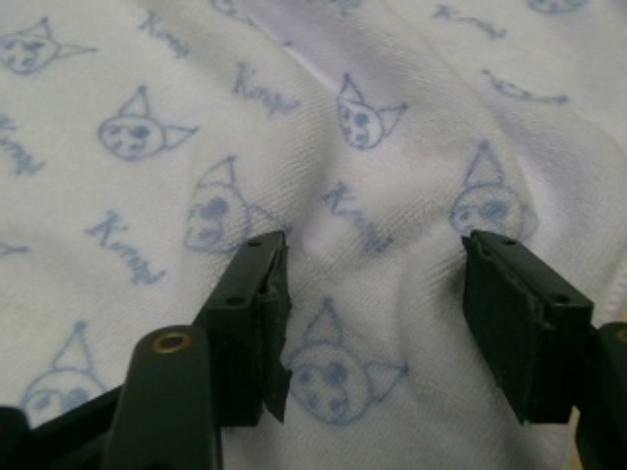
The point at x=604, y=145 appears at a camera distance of 4.3 inches.
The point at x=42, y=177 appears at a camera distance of 4.6 inches.
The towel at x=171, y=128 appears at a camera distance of 4.9 inches.
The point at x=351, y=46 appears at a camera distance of 5.2 inches.
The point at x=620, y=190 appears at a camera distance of 4.0 inches.
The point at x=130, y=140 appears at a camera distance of 4.8 inches.
